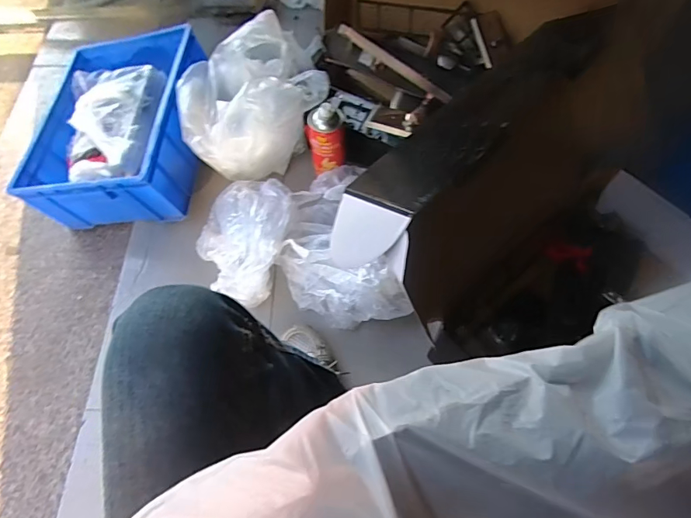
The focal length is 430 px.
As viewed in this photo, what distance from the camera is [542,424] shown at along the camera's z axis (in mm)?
223

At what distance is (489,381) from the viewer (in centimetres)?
24.2

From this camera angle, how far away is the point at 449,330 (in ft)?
2.368

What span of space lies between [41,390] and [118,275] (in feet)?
0.777

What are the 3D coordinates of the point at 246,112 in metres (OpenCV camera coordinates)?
(-0.177, -0.262, 0.774)

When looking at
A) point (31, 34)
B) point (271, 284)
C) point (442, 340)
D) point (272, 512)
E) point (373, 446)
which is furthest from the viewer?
point (31, 34)

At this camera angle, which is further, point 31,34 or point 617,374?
point 31,34

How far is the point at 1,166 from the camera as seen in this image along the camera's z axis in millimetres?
1014

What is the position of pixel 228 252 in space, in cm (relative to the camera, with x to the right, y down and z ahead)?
(-20.9, -1.2, 77.8)

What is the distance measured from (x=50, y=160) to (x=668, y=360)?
3.408ft

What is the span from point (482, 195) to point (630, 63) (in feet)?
1.088

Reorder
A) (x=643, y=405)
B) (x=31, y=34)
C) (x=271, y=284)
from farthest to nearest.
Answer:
(x=31, y=34), (x=271, y=284), (x=643, y=405)

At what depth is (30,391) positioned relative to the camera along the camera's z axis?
2.536 feet

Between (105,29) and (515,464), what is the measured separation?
1.489 metres

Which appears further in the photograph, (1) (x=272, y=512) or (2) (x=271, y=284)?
(2) (x=271, y=284)

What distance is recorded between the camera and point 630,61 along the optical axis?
0.727 metres

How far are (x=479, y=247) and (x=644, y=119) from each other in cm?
35.9

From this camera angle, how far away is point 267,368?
368 millimetres

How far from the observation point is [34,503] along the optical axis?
27.34 inches

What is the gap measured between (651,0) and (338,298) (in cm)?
67.9

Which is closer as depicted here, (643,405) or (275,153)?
(643,405)

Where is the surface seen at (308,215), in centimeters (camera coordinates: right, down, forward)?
(-7.2, -8.4, 84.7)

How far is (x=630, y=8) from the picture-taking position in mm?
697
